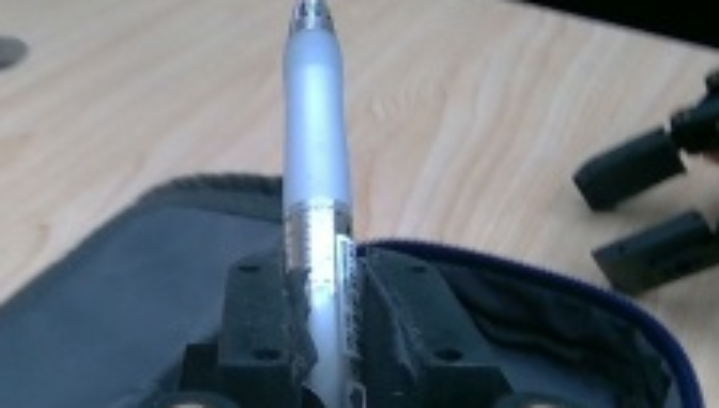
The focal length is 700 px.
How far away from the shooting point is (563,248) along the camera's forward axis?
0.310 m

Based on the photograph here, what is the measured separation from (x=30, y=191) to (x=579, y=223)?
0.250m

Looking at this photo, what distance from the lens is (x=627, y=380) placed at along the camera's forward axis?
8.86 inches

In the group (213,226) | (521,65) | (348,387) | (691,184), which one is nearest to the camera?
(348,387)

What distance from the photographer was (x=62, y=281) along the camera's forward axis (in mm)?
242

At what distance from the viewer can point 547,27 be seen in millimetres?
479

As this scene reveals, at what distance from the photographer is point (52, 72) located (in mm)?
395

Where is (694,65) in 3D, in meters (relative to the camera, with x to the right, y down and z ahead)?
(0.193, -0.079, 0.449)

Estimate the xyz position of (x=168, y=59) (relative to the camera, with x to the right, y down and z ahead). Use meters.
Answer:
(-0.115, -0.086, 0.415)

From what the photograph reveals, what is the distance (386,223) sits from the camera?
1.027ft

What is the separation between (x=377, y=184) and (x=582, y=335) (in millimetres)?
134

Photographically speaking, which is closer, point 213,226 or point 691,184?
point 213,226

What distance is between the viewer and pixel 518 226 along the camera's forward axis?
320mm

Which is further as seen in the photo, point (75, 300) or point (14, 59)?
point (14, 59)

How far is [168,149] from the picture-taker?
1.127 ft

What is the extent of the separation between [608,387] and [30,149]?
0.914ft

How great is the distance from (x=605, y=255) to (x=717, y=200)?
9.7cm

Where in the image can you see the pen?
(316, 126)
